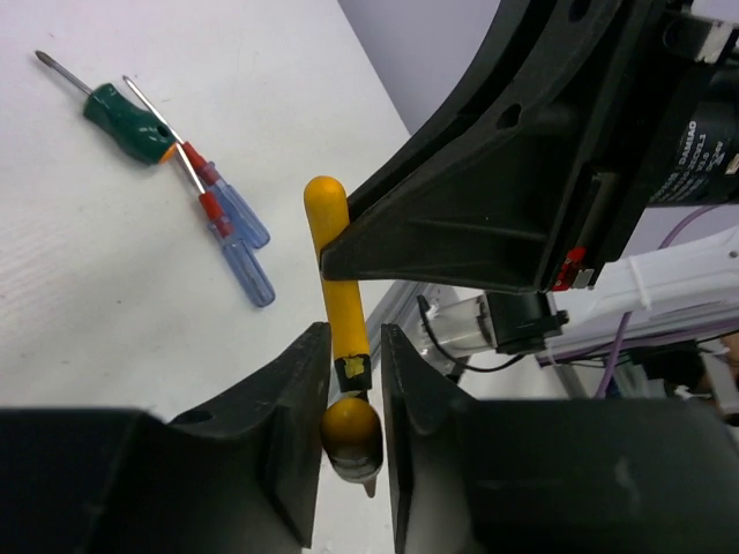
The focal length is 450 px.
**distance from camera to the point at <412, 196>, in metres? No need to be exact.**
0.15 m

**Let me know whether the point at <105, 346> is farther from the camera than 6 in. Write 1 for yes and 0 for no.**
1

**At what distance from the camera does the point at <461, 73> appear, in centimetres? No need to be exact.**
67 cm

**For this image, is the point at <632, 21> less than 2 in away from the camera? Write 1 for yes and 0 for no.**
0

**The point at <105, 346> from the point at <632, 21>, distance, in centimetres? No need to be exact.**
30 cm

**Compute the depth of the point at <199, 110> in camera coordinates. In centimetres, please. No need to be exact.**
39 cm

